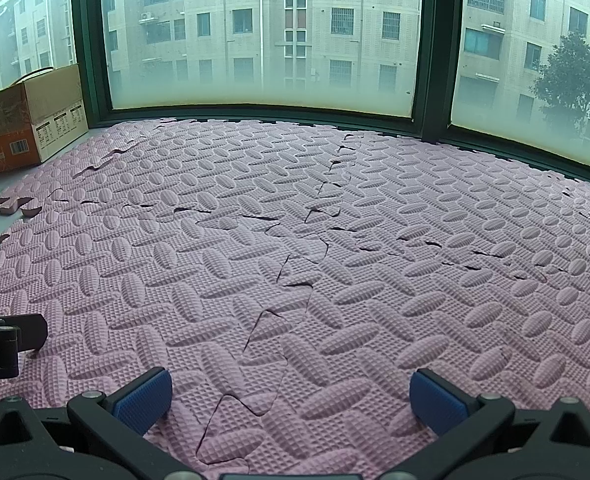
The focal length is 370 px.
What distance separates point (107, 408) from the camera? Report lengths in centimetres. 8 cm.
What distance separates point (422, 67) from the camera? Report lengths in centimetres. 47 cm.
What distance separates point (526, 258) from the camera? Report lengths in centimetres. 25 cm.
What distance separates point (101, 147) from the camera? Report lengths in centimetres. 47 cm.
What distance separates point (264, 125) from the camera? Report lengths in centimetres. 50 cm.
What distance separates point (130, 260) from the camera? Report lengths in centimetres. 23 cm.
